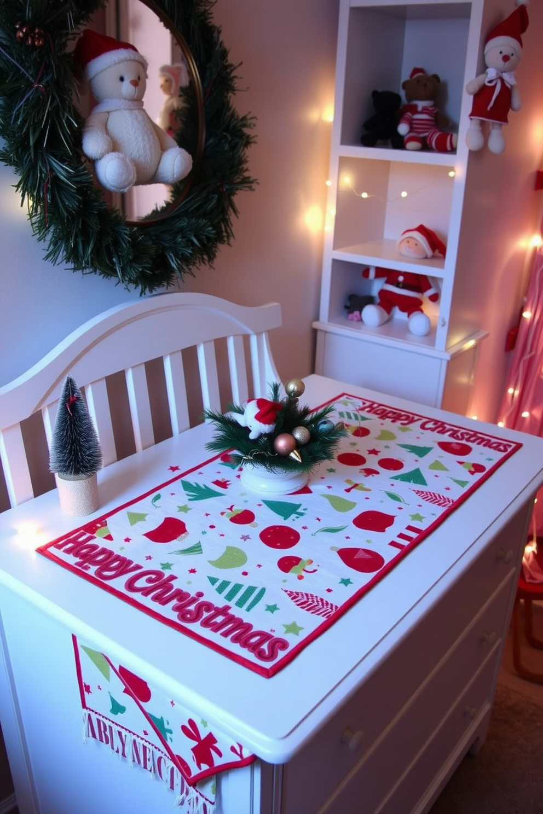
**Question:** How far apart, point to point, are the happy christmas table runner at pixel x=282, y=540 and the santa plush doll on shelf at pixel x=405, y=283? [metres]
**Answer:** 1.163m

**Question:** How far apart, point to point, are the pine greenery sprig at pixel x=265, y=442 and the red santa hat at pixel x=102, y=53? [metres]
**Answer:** 0.753m

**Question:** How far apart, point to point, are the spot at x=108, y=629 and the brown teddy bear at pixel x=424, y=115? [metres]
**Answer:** 1.511m

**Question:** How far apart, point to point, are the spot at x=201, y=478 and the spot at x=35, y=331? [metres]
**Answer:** 0.417m

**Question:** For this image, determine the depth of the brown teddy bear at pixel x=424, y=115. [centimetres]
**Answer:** 266.1cm

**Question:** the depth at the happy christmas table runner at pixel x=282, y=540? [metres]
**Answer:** 1.932m

